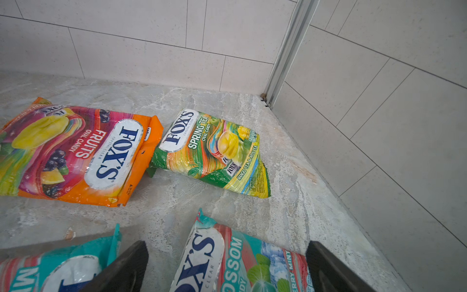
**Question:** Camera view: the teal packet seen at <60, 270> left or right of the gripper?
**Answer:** Left

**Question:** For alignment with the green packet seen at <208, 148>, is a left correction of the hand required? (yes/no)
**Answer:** Yes

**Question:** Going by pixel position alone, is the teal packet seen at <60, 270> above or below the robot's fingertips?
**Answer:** Below

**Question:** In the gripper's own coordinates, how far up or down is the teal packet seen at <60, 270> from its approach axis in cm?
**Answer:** 3 cm down

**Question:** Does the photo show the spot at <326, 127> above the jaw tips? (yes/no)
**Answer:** Yes

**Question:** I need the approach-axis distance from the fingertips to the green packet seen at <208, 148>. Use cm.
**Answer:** Roughly 14 cm

